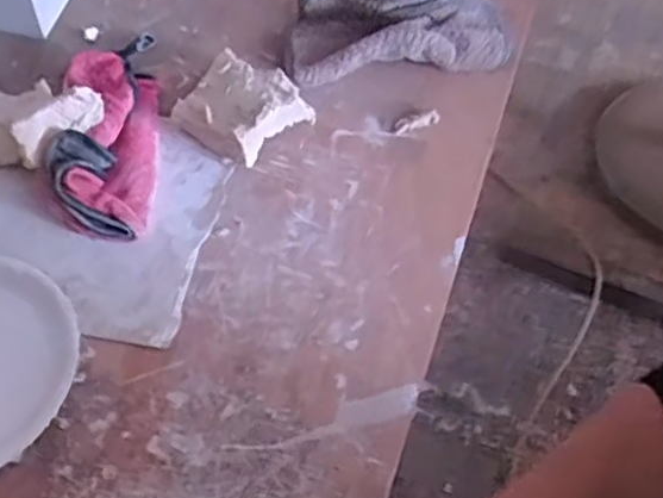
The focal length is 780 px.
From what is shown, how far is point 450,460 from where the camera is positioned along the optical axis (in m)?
1.279

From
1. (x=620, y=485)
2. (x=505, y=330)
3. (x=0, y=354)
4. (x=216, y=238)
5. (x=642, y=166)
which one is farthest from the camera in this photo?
(x=642, y=166)

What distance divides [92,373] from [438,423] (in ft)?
2.735

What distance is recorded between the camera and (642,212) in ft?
5.053

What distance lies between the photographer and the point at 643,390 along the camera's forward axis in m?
0.418

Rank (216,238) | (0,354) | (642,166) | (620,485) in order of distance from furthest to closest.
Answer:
(642,166), (216,238), (0,354), (620,485)

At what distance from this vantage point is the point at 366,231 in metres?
0.664

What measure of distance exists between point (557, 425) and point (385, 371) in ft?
2.670

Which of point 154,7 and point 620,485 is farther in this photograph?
point 154,7

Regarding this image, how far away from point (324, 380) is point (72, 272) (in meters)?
0.223

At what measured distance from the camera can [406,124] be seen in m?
0.727

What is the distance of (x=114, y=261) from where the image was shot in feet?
2.059

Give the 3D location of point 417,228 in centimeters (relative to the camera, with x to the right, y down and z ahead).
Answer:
(7.1, -1.7, 66.7)

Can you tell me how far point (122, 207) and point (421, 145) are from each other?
0.892 feet

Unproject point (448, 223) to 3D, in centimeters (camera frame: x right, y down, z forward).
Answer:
(9.7, -2.1, 67.2)

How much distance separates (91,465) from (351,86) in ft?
1.351

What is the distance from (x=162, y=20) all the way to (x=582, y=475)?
0.600 m

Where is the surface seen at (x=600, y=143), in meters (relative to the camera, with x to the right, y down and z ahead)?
(0.534, -0.211, 1.632)

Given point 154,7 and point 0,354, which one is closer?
point 0,354

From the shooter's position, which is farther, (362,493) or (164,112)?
(164,112)

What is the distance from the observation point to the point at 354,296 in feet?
2.050

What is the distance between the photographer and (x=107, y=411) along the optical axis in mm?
558

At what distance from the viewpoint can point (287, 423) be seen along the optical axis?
0.566 metres
